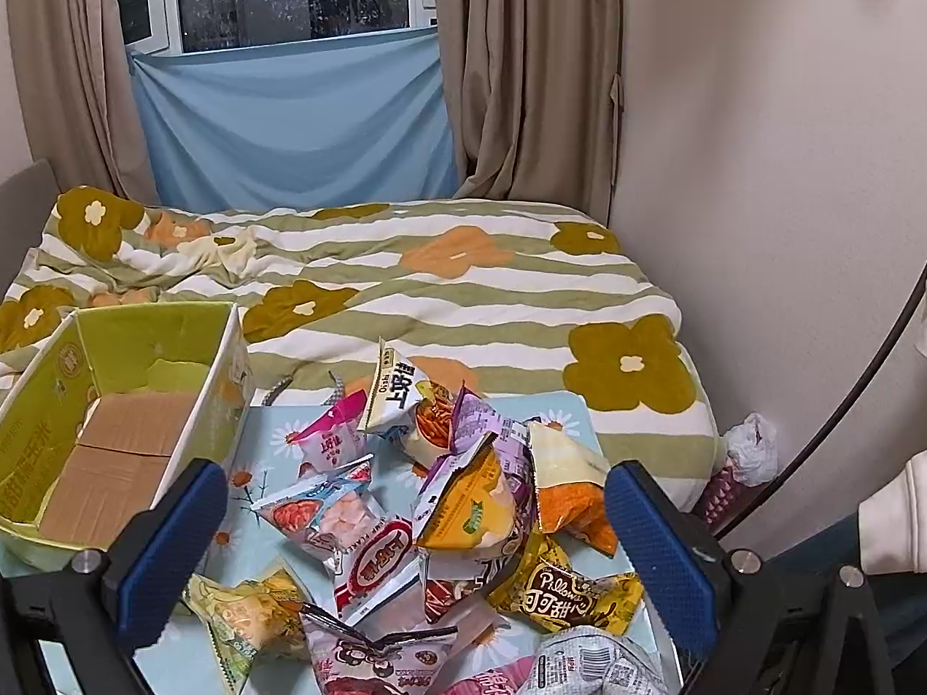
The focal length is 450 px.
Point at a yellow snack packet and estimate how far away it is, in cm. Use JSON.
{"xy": [467, 510], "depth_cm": 28.7}
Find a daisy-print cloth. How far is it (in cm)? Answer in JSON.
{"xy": [179, 668], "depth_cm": 26.7}
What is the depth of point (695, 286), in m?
1.00
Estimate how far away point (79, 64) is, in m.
1.01
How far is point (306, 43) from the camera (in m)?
1.30
